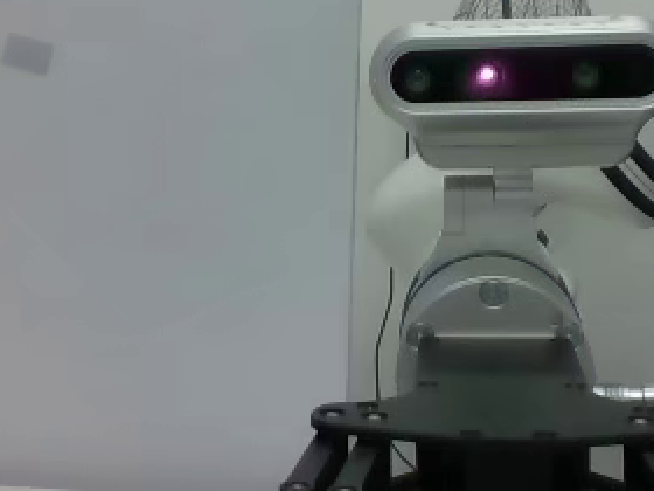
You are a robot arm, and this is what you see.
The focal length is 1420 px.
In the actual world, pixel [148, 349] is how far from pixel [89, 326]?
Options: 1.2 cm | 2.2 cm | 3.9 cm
3.9 cm

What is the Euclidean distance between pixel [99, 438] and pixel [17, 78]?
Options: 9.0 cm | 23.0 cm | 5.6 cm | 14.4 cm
23.0 cm

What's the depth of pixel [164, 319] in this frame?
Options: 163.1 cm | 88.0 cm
88.0 cm

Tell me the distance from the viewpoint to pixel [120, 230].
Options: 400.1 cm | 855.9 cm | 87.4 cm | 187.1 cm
87.4 cm

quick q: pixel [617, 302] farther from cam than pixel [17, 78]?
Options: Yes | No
Yes

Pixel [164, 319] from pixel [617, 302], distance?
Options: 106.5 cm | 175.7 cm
175.7 cm

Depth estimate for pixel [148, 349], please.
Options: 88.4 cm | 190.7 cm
88.4 cm

